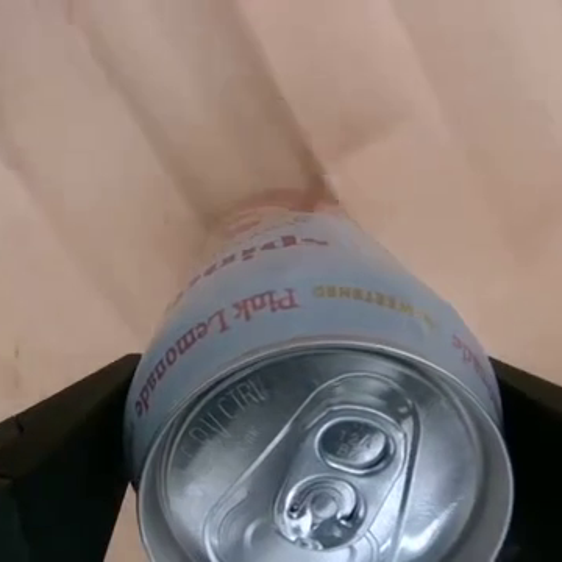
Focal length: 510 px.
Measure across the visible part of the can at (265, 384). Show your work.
Actual span ≈ 6.0 cm
Opposite edges: (131, 384), (497, 384)
Span in pixels = 497 - 131 = 366 px
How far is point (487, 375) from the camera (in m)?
0.083
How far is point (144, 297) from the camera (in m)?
0.184
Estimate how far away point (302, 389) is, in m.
0.074
